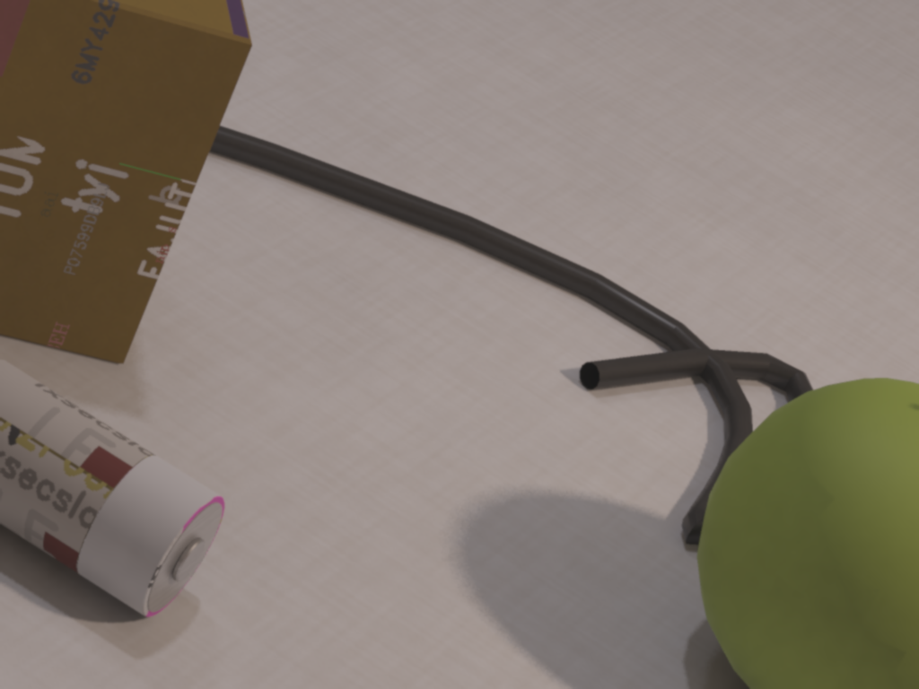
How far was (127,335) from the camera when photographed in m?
0.708

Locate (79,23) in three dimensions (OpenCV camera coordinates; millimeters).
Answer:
(-73, -61, 668)

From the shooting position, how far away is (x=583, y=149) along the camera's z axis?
2.905ft

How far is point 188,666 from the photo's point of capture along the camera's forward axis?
63.5 centimetres

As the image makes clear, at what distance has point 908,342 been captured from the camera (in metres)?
0.864

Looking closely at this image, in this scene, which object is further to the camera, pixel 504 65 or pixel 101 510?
pixel 504 65

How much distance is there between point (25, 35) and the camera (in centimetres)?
66.7

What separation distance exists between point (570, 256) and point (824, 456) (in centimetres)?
17.6

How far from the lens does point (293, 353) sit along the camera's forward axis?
2.440 feet

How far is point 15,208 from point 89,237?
1.6cm

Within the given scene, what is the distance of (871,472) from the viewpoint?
0.662 m

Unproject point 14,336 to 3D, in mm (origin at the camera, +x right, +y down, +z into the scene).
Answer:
(-90, -2, 704)

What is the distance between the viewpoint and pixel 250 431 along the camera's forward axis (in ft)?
2.331

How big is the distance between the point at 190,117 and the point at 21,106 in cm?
3.3

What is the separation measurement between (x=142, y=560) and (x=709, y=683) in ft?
0.429

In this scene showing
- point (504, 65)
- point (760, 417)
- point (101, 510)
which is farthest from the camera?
point (504, 65)

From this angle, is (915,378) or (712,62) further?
(712,62)

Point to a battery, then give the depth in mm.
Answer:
(99, 497), 630 mm
